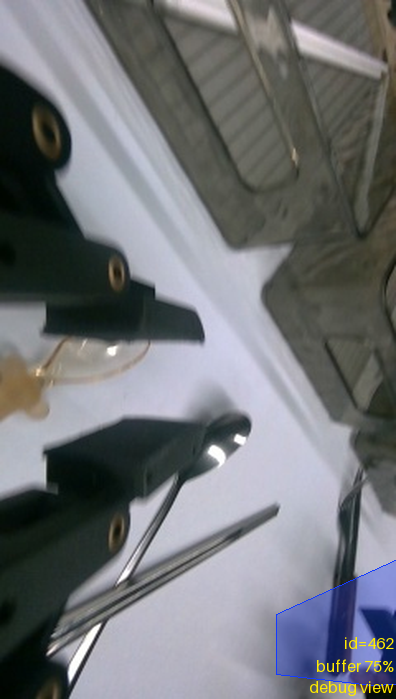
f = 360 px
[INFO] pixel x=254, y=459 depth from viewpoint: 24.4 cm
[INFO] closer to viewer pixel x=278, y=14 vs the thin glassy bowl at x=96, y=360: pixel x=278, y=14
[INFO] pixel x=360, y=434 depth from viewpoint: 32.4 cm
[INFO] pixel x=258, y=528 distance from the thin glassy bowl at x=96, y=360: 17.7 cm
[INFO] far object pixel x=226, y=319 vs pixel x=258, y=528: pixel x=258, y=528
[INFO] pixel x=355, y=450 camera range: 33.0 cm
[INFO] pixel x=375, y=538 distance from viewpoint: 38.8 cm
